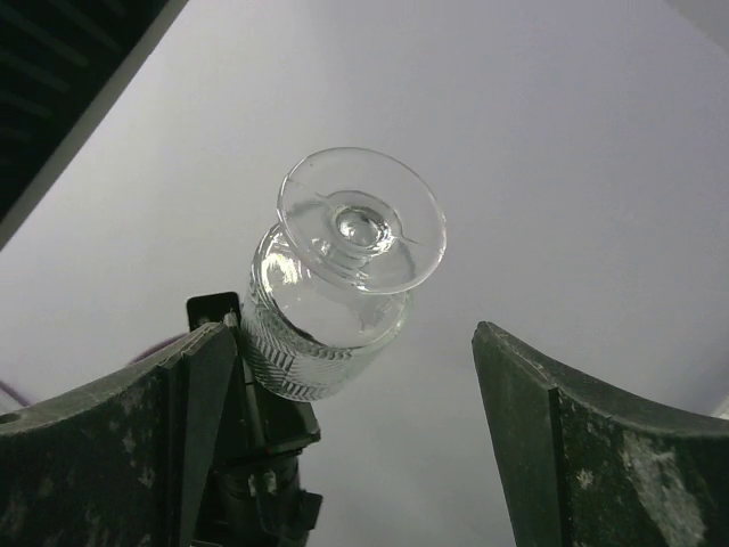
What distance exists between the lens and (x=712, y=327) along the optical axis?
2.099ft

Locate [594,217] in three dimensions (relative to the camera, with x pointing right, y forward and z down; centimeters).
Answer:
(31.6, 61.9, -8.3)

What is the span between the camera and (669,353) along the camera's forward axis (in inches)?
25.32

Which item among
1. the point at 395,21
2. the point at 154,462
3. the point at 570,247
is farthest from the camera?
the point at 570,247

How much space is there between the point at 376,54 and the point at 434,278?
30.9 cm

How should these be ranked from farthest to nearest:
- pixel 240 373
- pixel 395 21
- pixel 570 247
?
pixel 570 247 > pixel 395 21 > pixel 240 373

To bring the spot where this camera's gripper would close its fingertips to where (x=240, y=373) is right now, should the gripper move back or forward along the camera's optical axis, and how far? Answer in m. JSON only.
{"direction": "forward", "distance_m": 0.073}

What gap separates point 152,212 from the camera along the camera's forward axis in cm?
59.6

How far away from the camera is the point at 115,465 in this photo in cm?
8.1

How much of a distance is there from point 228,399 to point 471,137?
1.636 ft

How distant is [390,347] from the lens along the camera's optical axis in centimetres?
63.3

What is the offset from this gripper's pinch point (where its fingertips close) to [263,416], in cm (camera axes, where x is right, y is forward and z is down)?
(-5.0, 8.8, 5.5)

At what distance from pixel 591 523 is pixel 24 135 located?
8.521 feet

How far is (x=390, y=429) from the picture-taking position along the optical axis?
2.127ft

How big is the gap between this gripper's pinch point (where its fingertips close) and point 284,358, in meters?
0.06

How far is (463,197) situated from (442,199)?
0.093ft

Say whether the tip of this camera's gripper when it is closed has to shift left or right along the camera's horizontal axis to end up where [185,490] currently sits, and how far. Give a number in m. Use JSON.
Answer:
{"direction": "left", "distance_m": 0.040}

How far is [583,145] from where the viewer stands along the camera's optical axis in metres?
0.61

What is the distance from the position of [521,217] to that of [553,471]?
573 mm

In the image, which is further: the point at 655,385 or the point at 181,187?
the point at 655,385

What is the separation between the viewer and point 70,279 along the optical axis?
602 mm

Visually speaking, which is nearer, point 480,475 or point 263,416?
point 263,416

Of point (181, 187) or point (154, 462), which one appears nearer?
point (154, 462)

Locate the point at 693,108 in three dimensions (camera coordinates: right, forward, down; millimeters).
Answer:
(447, 606, -231)

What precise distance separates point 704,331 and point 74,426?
2.572 ft

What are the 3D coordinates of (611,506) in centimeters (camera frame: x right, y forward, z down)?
(3.6, 6.5, 3.4)

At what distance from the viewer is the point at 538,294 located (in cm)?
63.0
